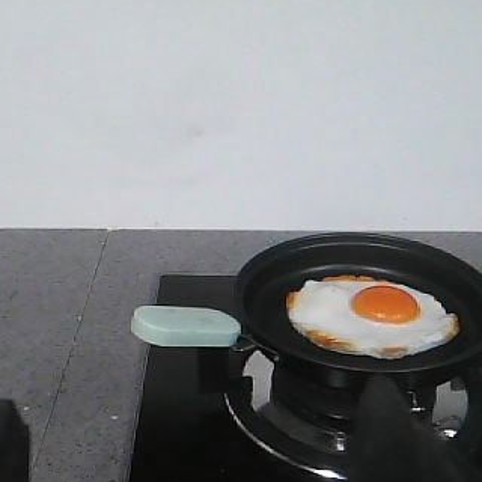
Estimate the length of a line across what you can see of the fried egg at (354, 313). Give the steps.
Real span ≈ 10.7 cm
Endpoints: (287, 305), (459, 328)
Span in pixels = sqrt((459 - 287)^2 + (328 - 305)^2) = 174 px
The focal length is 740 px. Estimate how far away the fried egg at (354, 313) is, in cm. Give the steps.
Distance from the camera = focal length * real span / span in pixels = 740 * 10.7 / 174 = 45.5 cm
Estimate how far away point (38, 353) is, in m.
0.576
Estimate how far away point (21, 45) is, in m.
0.668
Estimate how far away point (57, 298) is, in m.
0.645
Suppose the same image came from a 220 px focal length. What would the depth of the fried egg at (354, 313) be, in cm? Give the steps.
Distance from the camera = focal length * real span / span in pixels = 220 * 10.7 / 174 = 13.5 cm
